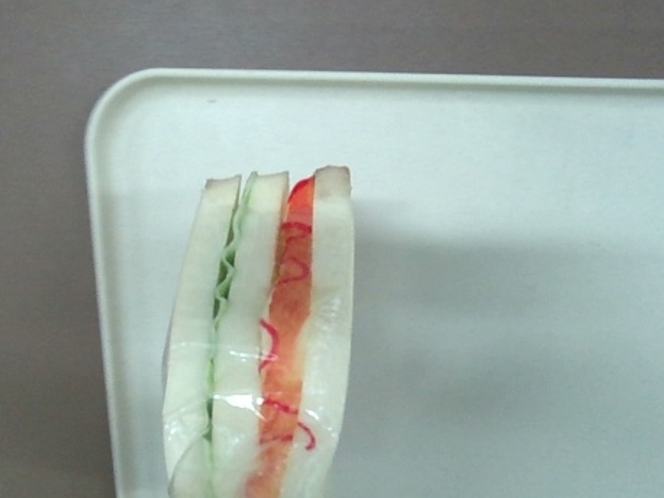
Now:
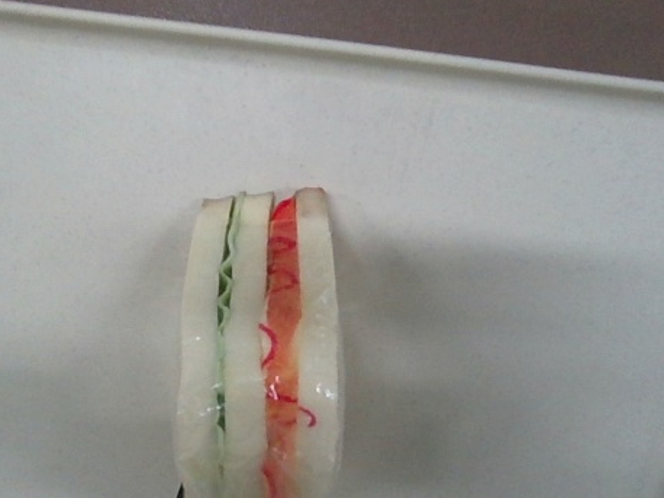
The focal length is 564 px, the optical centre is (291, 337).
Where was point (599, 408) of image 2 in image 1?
out of view
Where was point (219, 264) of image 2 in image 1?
moved
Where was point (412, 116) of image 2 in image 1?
[616, 132]
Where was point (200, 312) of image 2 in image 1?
moved
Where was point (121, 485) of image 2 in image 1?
[353, 462]
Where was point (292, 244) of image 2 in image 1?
moved
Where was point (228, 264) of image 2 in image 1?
moved
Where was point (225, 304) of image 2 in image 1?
moved
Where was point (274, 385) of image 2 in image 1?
moved
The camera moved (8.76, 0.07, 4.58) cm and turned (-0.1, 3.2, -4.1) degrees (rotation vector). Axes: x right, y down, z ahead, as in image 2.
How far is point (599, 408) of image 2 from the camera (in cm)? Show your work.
Same point in image 1: out of view, so can't triangulate
Depth: about 23.2 cm
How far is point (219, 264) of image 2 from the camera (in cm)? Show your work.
Same point in image 1: it moved, so can't triangulate
Depth: about 18.2 cm
